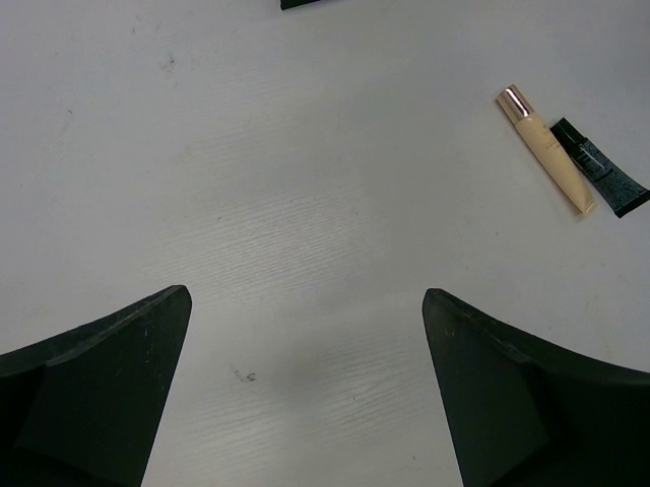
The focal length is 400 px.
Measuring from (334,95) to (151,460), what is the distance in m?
0.328

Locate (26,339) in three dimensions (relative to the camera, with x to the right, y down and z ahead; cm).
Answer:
(-23.3, 7.1, 31.0)

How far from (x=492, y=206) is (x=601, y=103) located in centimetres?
13.7

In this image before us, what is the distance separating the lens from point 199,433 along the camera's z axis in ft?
1.002

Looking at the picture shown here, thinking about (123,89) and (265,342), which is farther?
(123,89)

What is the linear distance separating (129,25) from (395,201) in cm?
27.6

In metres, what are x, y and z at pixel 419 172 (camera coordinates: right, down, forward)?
(0.083, -0.064, 0.332)

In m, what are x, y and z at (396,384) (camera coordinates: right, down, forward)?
(0.060, 0.106, 0.313)

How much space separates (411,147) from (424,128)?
0.067ft

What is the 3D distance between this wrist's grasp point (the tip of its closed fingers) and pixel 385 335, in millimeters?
184

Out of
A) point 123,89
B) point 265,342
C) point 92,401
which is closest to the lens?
point 92,401

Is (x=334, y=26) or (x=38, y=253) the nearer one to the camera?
(x=38, y=253)

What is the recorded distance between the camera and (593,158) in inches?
12.64

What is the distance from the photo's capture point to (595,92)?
1.125 feet

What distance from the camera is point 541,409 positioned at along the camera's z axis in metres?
0.071

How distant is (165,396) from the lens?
128mm

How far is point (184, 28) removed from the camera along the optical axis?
342 mm

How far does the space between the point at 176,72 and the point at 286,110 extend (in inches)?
3.97

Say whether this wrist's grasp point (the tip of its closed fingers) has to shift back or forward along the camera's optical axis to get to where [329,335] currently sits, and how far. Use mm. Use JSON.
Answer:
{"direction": "forward", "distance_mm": 167}

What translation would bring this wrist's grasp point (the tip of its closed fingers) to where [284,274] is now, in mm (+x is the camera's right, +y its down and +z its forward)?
(-24, 3, 171)

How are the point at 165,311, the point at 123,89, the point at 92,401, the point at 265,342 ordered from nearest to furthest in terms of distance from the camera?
1. the point at 92,401
2. the point at 165,311
3. the point at 265,342
4. the point at 123,89

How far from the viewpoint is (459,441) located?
112mm

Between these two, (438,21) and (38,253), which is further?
(438,21)

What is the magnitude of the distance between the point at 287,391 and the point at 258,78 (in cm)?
26.0

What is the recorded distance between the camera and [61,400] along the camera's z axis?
77 millimetres

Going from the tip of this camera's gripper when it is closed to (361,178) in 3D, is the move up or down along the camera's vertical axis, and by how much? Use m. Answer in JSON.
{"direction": "up", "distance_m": 0.077}

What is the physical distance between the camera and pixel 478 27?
348 millimetres
